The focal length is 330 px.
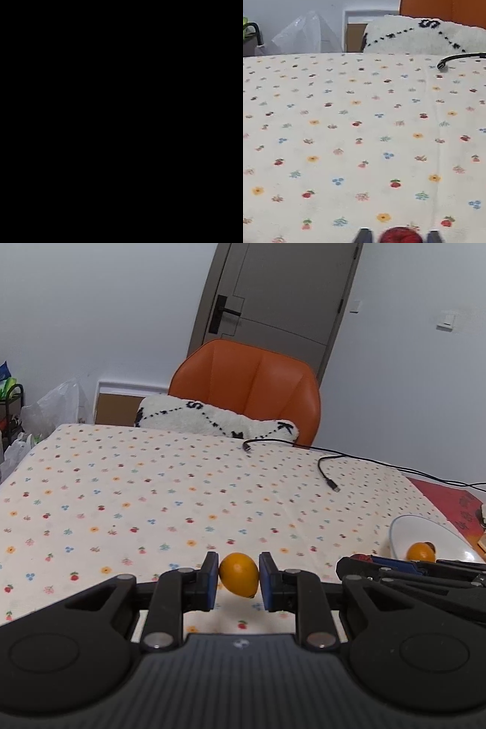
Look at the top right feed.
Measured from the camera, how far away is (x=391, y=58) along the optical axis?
40.8 cm

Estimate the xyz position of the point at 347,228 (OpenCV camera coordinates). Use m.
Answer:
(-0.010, 0.061, 0.182)

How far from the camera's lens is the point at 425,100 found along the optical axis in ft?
1.005

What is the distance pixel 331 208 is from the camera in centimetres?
19.7

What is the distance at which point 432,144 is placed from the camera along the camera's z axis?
0.245 metres

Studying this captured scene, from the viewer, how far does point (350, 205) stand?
0.651 feet

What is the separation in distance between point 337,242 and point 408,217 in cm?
4.4

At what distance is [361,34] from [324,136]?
1.385 meters

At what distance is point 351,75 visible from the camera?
36.9 centimetres

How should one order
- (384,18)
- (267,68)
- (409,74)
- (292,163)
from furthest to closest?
(384,18), (267,68), (409,74), (292,163)

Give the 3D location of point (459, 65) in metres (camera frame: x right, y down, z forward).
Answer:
(0.111, -0.069, 0.378)

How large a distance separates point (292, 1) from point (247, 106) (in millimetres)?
1508

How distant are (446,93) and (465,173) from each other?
0.396ft

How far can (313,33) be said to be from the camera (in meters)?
1.487

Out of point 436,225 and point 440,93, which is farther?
point 440,93

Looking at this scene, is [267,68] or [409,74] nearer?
[409,74]

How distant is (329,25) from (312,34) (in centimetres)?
23.3

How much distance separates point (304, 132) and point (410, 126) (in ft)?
0.291

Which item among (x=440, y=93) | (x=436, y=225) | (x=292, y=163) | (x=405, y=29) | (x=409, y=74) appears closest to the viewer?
(x=436, y=225)

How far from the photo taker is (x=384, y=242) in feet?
0.490

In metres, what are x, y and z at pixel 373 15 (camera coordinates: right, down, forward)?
(0.036, -0.529, 1.593)

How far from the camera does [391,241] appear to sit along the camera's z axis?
0.485 feet

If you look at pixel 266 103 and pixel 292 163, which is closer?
pixel 292 163
